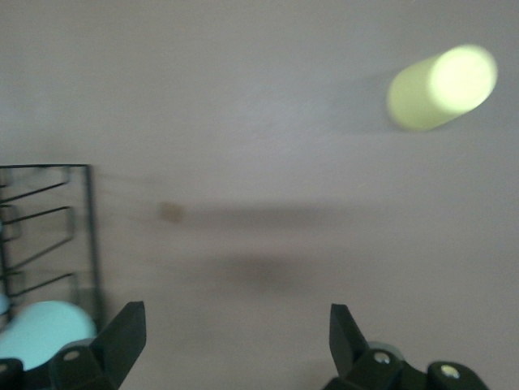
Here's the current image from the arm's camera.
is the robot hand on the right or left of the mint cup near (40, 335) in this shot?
Right

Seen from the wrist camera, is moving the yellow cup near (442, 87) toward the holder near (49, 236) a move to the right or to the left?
Left

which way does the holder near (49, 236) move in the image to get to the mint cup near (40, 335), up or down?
Down

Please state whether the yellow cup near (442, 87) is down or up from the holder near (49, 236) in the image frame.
Up

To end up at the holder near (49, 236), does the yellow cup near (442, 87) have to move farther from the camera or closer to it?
Farther

